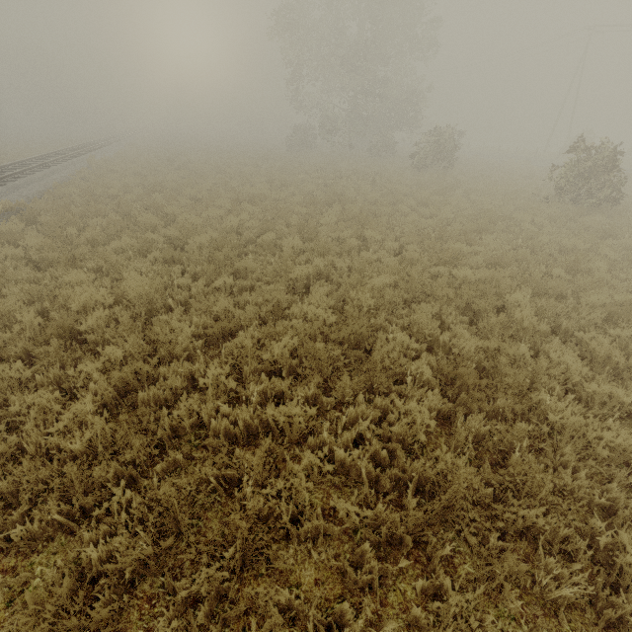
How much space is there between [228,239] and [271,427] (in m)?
6.62

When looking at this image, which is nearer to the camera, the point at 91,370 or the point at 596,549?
the point at 596,549

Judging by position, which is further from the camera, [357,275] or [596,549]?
[357,275]

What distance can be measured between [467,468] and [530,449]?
116 centimetres

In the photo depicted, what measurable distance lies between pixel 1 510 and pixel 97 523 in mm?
1111

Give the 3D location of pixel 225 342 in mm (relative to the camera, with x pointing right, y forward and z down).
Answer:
(-1594, 5574, 462)

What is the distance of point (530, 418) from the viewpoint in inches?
169

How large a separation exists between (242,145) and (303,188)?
85.9 ft

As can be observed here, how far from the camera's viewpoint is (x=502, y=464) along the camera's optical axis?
3.85m

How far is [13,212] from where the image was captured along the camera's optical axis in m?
11.2

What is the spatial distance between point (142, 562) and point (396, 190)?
16273mm

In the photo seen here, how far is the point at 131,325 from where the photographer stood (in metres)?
5.39

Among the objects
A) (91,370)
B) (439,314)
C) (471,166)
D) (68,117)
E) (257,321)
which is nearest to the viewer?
(91,370)

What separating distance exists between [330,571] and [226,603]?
924 millimetres

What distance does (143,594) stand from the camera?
8.96ft

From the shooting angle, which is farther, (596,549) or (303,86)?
(303,86)

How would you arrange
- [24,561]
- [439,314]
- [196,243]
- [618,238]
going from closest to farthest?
1. [24,561]
2. [439,314]
3. [196,243]
4. [618,238]

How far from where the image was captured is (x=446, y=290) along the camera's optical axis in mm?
6441

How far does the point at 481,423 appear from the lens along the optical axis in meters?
3.90

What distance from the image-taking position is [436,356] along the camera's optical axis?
5551 mm

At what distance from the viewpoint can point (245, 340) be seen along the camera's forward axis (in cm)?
473
